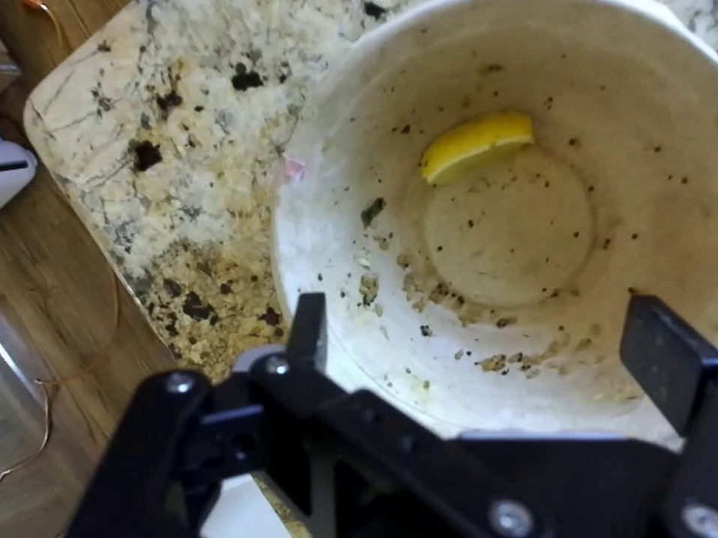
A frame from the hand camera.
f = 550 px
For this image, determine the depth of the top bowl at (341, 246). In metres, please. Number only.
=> 0.274
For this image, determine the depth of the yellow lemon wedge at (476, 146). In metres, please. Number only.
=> 0.251
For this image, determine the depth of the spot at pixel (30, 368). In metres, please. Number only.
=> 1.752
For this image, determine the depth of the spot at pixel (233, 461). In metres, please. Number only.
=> 0.115
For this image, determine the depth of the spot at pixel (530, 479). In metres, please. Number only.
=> 0.084
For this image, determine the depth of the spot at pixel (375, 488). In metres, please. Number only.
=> 0.083
